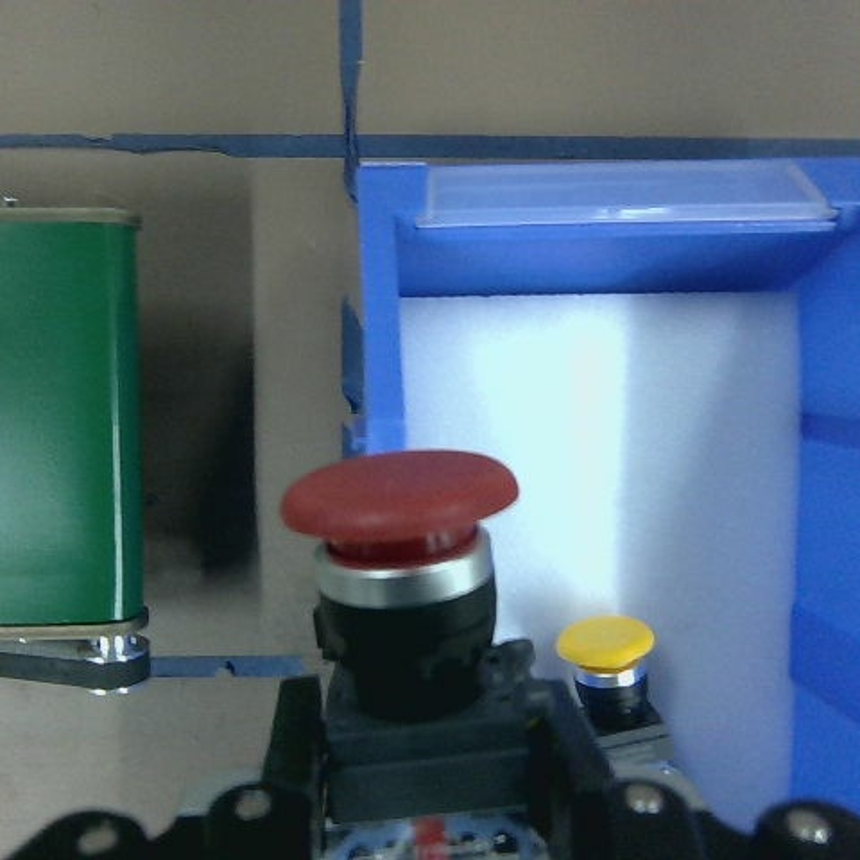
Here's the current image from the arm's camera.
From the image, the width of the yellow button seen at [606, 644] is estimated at 37 millimeters.
